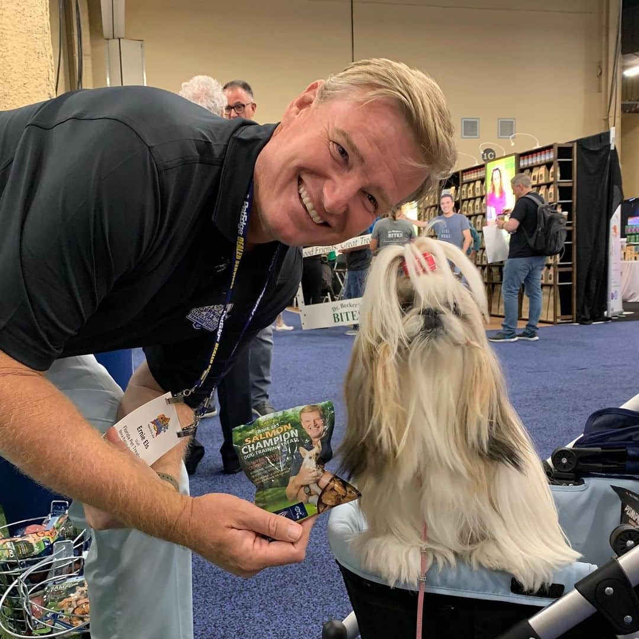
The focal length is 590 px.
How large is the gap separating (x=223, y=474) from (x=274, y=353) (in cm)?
316

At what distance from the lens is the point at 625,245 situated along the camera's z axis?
1107 centimetres

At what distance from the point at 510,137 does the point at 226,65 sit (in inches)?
209

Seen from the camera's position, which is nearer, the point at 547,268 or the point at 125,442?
the point at 125,442

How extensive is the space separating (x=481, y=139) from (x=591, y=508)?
10.6m

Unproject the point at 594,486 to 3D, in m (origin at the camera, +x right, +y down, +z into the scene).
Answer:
(0.66, 0.40, 1.42)

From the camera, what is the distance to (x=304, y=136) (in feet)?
3.21

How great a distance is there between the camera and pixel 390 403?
1094 millimetres

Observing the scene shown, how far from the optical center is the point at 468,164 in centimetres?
1098

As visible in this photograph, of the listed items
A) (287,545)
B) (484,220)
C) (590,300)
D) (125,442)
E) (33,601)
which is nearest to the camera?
(287,545)

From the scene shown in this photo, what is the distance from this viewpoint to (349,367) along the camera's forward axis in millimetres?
1216

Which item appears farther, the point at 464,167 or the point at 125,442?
the point at 464,167

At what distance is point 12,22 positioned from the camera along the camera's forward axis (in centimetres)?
194

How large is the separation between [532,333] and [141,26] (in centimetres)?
770

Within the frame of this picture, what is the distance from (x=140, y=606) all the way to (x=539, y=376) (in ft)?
12.1

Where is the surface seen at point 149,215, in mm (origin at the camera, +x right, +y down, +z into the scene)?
(-256, -157, 897)

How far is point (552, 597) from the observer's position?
103cm

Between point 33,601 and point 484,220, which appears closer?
point 33,601

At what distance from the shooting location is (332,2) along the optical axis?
1027 centimetres

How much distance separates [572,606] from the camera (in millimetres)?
950

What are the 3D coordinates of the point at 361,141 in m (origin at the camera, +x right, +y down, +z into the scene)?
(0.07, -0.28, 0.95)

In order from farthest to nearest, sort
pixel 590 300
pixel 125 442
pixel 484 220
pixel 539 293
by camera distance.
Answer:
pixel 484 220, pixel 590 300, pixel 539 293, pixel 125 442

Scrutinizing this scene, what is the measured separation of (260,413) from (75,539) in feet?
4.59
